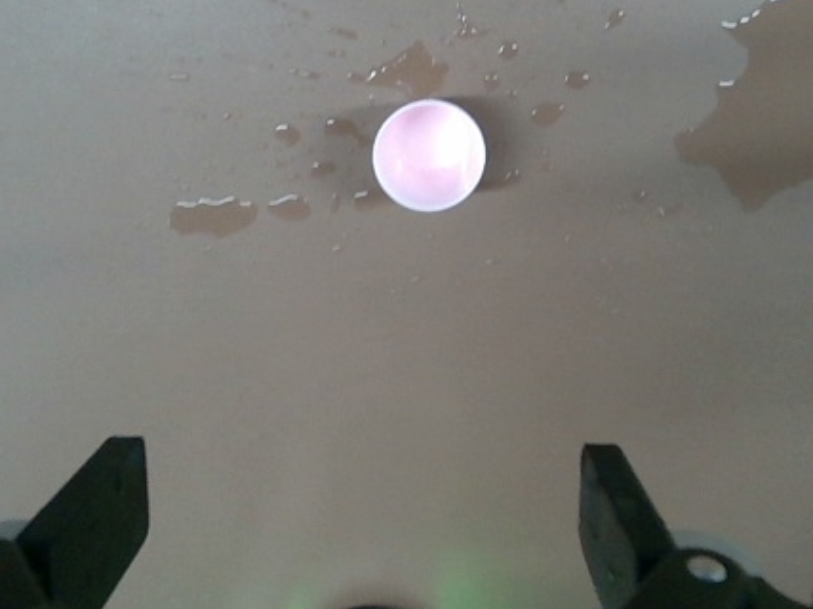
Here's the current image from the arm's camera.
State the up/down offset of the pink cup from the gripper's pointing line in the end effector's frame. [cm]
Up: 6.9cm
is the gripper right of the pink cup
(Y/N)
N
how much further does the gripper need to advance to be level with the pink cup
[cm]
38.7cm
